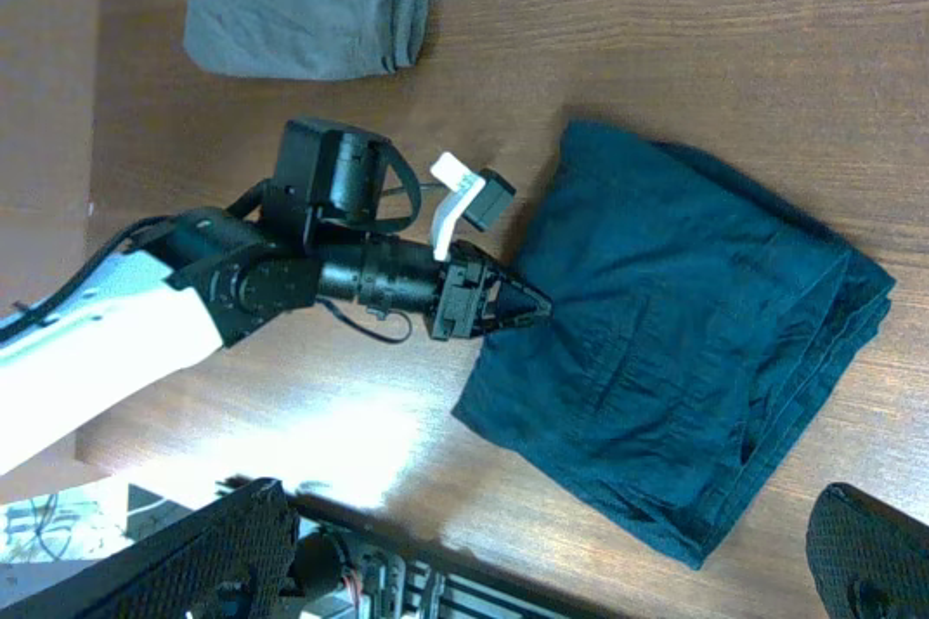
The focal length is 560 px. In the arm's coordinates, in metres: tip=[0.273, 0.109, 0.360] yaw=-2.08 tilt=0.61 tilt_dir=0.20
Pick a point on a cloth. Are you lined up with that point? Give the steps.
Cloth: at (652, 396)
Going straight down, the gripper lands at: (749, 362)
Gap right in the image ~ -0.074 m
Gap up in the image ~ -0.030 m
Image right, in the arm's axes = (cos(yaw), sin(yaw)) = (cos(-2.08), sin(-2.08)) = (-0.487, -0.873)
Image up, in the arm's axes = (-sin(yaw), cos(yaw)) = (0.873, -0.487)
Move = gap right * image right + gap up * image up = -0.074 * (-0.487, -0.873) + (-0.030) * (0.873, -0.487) = (0.010, 0.079) m
Goal = tip + move = (0.273, 0.109) + (0.010, 0.079) = (0.283, 0.188) m
Distance to move = sqrt(0.010**2 + 0.079**2) = 0.080 m
Lined up (within 0.02 m)? 0.080 >= 0.02, so no
